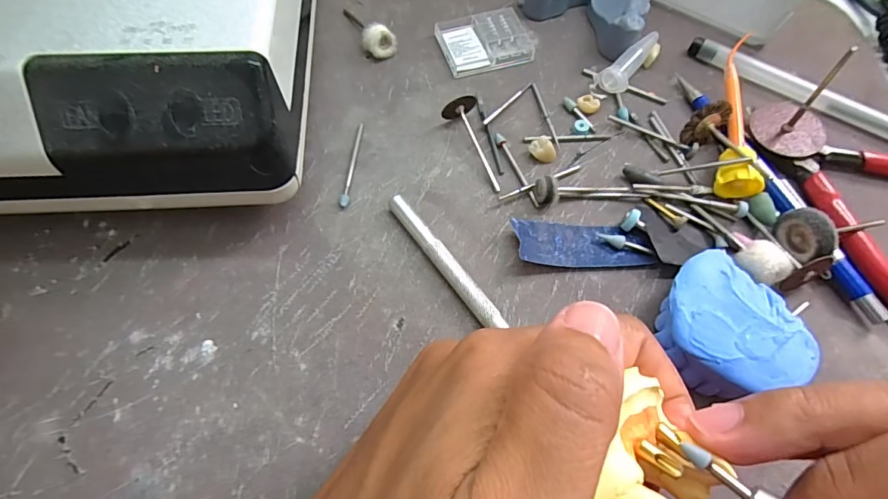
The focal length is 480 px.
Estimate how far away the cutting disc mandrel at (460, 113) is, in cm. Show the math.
Edge pixels: (468, 95), (494, 192)
Actual span ≈ 4.6 cm
Span in pixels = sqrt((494 - 468)^2 + (192 - 95)^2) = 100 px
Distance from the camera = focal length * actual span / span in pixels = 480 * 4.6 / 100 = 22.1 cm
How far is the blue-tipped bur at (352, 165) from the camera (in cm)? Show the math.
Edge pixels: (360, 123), (342, 209)
Actual span ≈ 3.9 cm
Span in pixels = sqrt((360 - 342)^2 + (209 - 123)^2) = 88 px
Distance from the camera = focal length * actual span / span in pixels = 480 * 3.9 / 88 = 21.3 cm
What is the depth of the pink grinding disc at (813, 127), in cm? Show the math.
Edge pixels: (748, 119), (858, 49)
Actual span ≈ 5.7 cm
Span in pixels = sqrt((858 - 748)^2 + (119 - 49)^2) = 130 px
Distance from the camera = focal length * actual span / span in pixels = 480 * 5.7 / 130 = 21.0 cm
